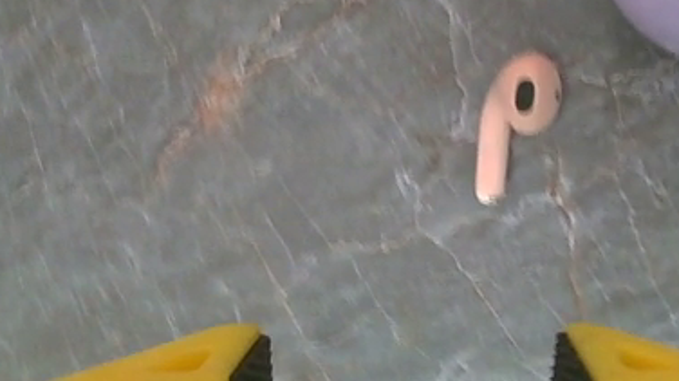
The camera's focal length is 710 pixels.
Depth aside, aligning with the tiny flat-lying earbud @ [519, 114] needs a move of 0.8 inches to the right and 0.4 inches up.
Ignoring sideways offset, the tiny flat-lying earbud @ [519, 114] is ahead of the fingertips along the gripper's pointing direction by 2.0 inches.
